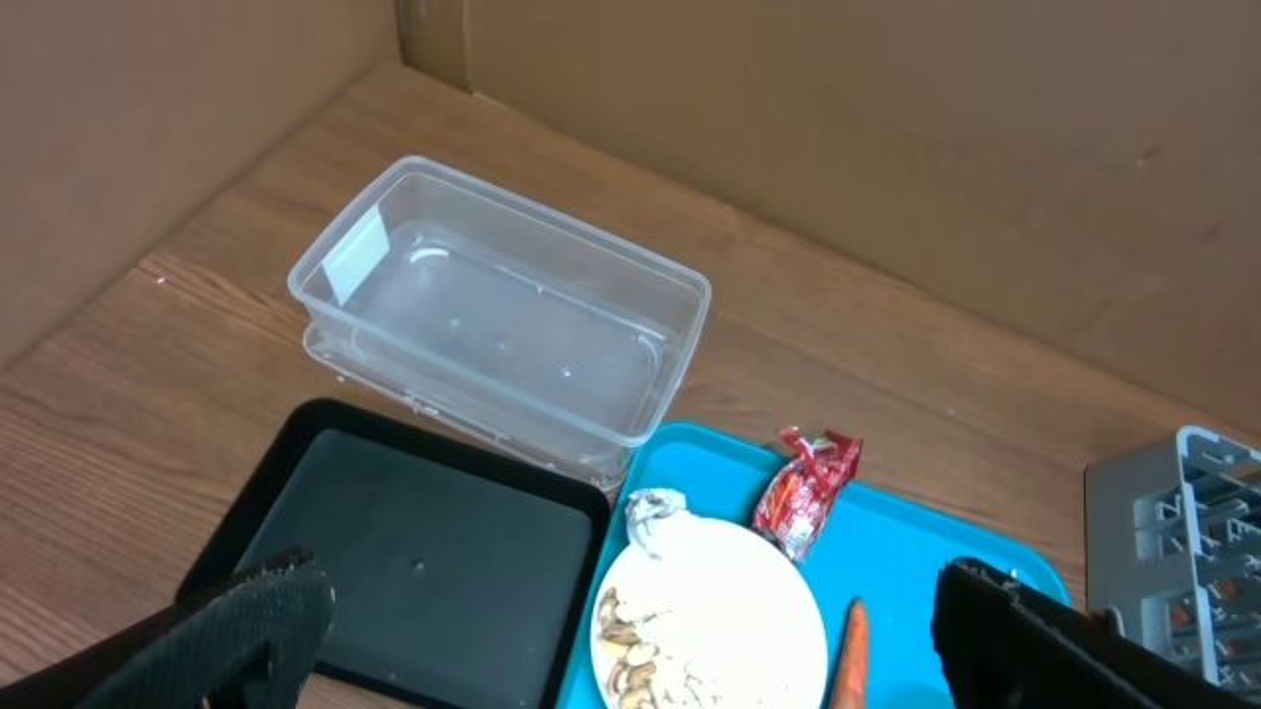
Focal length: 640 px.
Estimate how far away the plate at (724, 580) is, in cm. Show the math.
Physical size ≈ 11.7 cm
Opposite edges: (710, 518), (710, 672)
Size in the image = 672 - 518 = 154 px
Depth = focal length × physical size / size in the image = 640 × 11.7 / 154 = 48.6 cm
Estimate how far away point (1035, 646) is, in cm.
7.3
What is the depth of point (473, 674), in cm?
46.6
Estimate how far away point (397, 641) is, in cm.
46.8
